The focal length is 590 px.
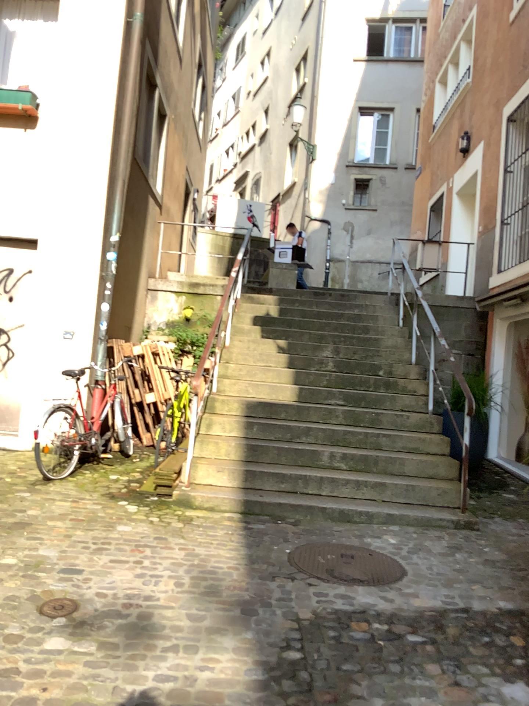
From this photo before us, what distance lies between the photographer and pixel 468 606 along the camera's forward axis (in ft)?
9.96

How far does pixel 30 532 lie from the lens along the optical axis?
144 inches

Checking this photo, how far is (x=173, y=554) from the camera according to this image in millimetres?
3490

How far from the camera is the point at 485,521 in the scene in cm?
473

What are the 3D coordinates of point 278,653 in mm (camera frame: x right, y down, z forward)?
(53, 1280, 2477)

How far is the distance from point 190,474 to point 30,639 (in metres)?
2.39

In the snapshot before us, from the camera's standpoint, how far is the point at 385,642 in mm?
2623

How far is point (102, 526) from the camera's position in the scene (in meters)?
3.85

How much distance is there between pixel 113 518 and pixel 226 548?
2.89 ft

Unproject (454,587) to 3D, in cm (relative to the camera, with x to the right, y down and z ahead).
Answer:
(106, 133, 329)

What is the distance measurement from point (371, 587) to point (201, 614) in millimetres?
1019

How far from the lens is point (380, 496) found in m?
4.80

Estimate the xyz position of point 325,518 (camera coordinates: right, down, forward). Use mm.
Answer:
(455, 1280, 4473)

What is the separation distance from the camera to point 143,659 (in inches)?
92.6

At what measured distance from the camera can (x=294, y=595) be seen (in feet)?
10.1
